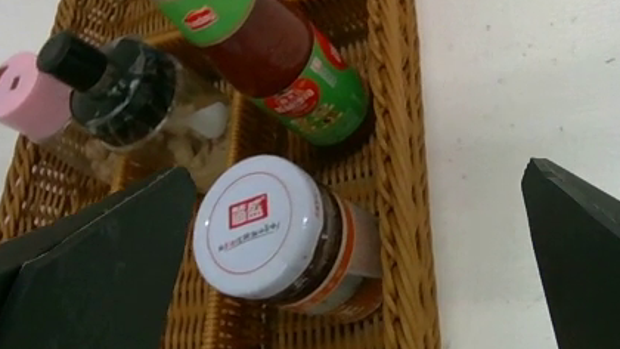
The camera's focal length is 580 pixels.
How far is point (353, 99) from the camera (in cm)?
33.2
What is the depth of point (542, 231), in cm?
13.2
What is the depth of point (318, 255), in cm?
24.4
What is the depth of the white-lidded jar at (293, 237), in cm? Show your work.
Actual span ≈ 5.7 cm
Edge pixels: (278, 305), (308, 176)
Span in the image = √((308 - 278)² + (305 - 176)²) = 132 px
Depth = focal length · actual span / span in the image = 580 · 5.7 / 132 = 25.0 cm
